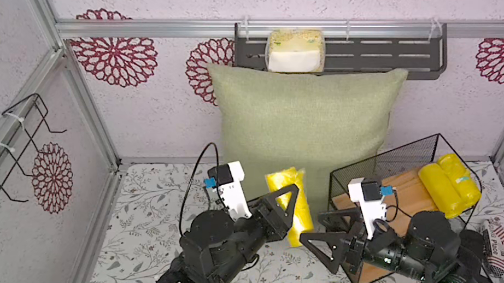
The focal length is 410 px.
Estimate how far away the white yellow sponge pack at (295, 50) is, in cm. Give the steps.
Opposite edges: (295, 29), (295, 72)
True size ≈ 9.7 cm
Size in pixels = 72 − 29 = 43 px
Distance = focal length × true size / size in pixels = 410 × 9.7 / 43 = 92.5 cm
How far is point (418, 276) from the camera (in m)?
0.616
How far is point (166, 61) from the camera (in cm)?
102.8
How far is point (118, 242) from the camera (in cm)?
105.5
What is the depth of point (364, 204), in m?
0.617
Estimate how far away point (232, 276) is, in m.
0.592
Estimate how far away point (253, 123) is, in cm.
88.9
